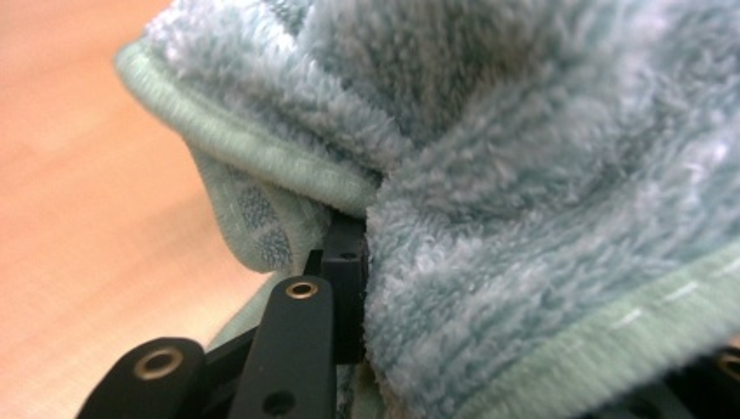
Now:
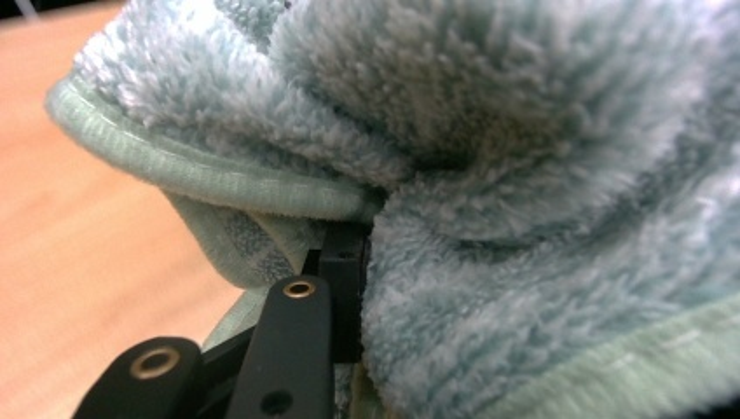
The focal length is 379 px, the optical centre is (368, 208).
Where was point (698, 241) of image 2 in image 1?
moved
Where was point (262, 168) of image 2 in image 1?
moved
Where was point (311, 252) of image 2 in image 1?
on the gripper
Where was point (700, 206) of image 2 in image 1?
moved
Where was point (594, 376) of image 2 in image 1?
moved
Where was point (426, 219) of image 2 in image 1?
moved
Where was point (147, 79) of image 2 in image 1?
moved
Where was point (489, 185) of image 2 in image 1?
moved
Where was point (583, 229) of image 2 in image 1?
moved
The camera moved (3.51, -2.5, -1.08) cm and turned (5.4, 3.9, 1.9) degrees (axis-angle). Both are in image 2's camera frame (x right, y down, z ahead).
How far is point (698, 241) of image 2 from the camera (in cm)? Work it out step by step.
In image 1: it moved, so can't triangulate
Depth by eye: about 4.6 cm
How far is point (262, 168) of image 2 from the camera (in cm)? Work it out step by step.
In image 1: it moved, so can't triangulate
Depth by eye: about 7.9 cm
